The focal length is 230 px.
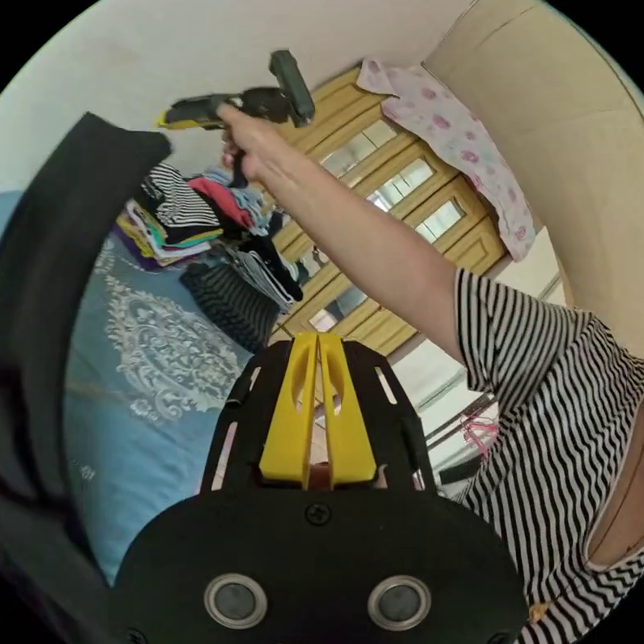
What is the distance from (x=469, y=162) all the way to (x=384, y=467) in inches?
63.62

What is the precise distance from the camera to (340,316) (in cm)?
152.2

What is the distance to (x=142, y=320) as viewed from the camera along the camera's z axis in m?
0.459

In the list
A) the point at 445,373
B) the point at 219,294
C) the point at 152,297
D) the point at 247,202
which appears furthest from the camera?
the point at 445,373

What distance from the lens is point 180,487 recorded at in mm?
276

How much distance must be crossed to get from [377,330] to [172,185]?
138.5 centimetres

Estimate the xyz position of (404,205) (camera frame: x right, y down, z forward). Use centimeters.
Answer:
(51.3, -73.4, 128.0)

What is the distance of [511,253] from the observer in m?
1.258

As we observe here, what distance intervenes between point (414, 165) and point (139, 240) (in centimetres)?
149.5

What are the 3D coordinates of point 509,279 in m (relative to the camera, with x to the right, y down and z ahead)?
(1.347, -0.331, 1.302)

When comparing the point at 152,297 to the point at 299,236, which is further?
the point at 299,236

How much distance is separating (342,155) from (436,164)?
1.951 feet

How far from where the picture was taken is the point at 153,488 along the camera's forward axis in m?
0.238

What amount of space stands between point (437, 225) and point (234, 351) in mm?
1427

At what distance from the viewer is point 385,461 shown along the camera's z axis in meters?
0.060

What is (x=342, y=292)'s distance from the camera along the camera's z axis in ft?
4.733

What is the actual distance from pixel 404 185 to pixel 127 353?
156.9 cm

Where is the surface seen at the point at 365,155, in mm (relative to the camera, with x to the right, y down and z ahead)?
(265, -1011, 1173)

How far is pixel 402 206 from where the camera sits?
1.285m

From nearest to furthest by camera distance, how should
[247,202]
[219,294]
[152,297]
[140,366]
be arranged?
1. [140,366]
2. [152,297]
3. [219,294]
4. [247,202]

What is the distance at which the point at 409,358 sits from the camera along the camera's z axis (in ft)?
5.067

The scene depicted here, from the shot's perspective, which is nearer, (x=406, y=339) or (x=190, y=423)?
(x=190, y=423)

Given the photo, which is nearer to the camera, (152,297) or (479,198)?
(152,297)
